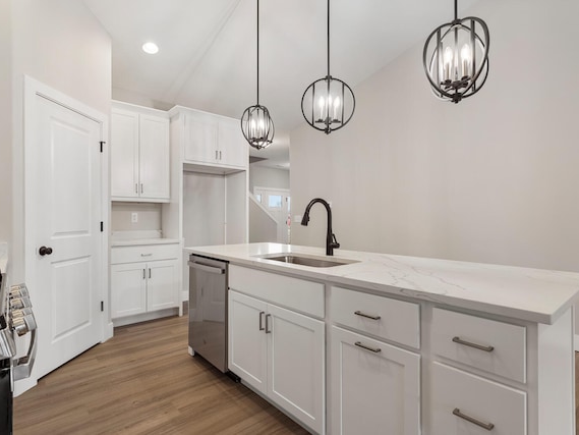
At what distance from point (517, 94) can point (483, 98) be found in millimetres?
291

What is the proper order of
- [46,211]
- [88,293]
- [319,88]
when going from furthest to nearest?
[319,88] → [88,293] → [46,211]

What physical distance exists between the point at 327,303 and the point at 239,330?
0.85 m

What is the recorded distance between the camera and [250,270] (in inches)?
78.8

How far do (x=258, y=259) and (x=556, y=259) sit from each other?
9.15 feet

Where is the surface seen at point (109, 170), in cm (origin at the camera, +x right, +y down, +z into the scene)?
(-173, -45, 300)

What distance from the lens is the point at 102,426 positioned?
5.81 feet

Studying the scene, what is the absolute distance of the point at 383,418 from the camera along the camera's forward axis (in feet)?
4.20

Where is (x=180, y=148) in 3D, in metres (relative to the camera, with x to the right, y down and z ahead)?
(-1.31, -0.83, 3.76)

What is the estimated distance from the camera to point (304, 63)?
405 cm

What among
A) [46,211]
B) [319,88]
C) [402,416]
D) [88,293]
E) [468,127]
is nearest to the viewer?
[402,416]

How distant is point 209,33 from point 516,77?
3.18 m

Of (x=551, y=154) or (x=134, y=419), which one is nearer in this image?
(x=134, y=419)

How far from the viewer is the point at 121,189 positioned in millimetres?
3525

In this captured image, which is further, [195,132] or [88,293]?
[195,132]

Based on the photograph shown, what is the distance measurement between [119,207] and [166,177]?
67cm

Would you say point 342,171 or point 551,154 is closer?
point 551,154

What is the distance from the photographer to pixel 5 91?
2.03 m

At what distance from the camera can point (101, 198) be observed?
2.90 m

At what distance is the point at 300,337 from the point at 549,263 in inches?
106

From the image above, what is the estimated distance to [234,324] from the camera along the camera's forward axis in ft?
7.05

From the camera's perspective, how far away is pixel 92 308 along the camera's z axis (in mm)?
2814

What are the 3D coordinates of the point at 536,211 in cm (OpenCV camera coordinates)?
(233, -6, 303)
